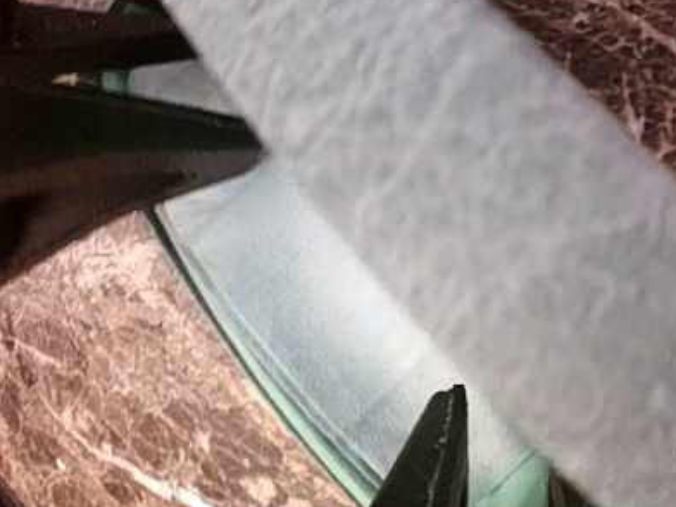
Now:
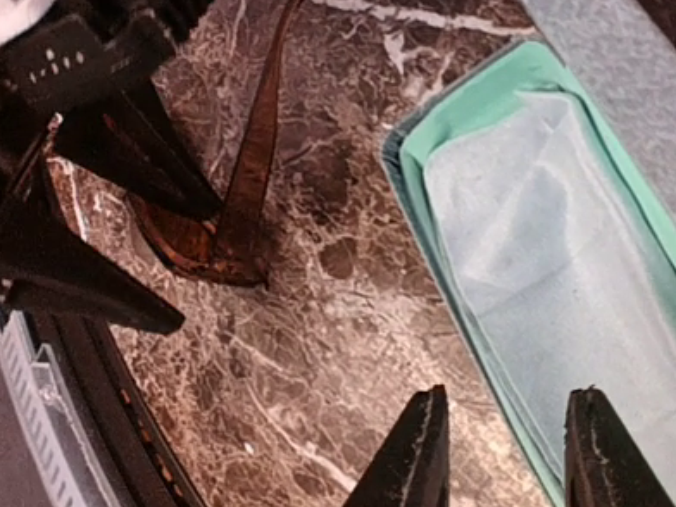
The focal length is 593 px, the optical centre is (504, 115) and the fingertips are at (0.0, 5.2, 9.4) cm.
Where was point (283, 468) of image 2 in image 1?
[93, 479]
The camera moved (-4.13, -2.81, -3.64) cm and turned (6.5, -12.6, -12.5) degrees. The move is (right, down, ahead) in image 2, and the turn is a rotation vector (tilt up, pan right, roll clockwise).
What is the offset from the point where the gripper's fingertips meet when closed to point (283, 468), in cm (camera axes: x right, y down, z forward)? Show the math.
Same point in image 1: (93, 479)
Lens distortion: too large to triangulate
Depth ≈ 18.3 cm
Right of the camera ≈ -8.2 cm
Down from the camera ≈ 13.1 cm
Offset = (right, down, depth) − fingertips = (-8.2, 13.1, 18.3) − (0.0, 5.2, 9.4) = (-8.2, 7.9, 8.9) cm
Is that point where the fingertips would close? no
